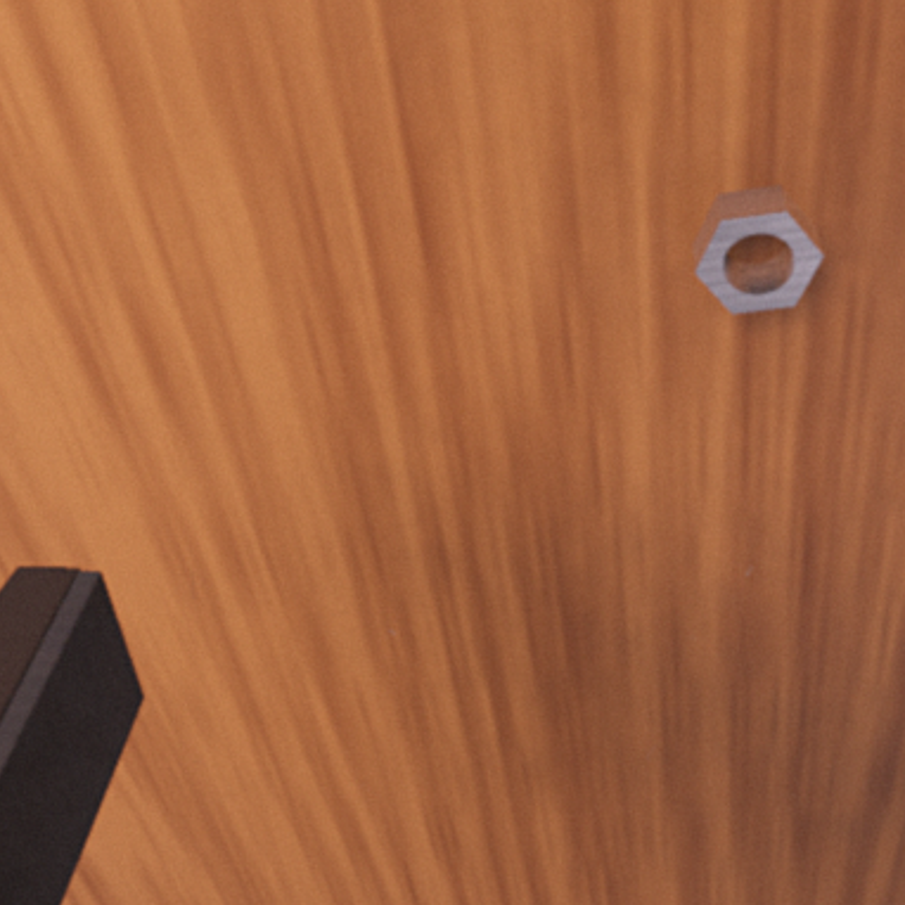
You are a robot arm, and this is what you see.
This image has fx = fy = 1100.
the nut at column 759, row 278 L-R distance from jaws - 0.6 in to the right.
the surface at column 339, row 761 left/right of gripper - Left.
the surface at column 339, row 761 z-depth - 10.0 in.
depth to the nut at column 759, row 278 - 6.5 in.
